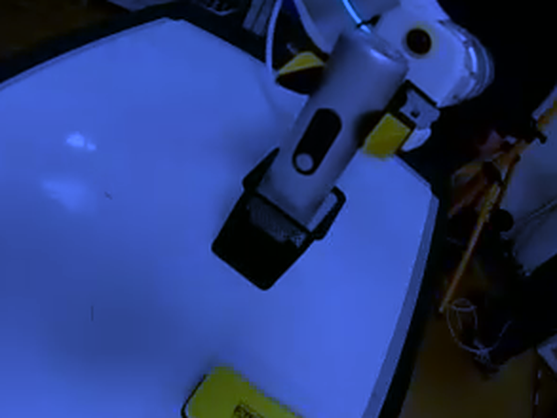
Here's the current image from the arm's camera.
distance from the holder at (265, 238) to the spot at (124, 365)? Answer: Approx. 6.3 inches.
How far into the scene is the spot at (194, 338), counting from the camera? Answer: Approx. 12.6 inches.
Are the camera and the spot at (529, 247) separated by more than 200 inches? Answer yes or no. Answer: No.
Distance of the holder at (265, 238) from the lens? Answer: Approx. 13.7 inches.
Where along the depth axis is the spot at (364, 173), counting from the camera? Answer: Approx. 23.8 inches.
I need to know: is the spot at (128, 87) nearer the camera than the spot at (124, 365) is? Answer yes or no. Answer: No.
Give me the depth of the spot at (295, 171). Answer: Approx. 11.8 inches.
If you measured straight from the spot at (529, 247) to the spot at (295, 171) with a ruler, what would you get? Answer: Approx. 102.7 inches.
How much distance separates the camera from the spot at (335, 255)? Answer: Approx. 18.2 inches.
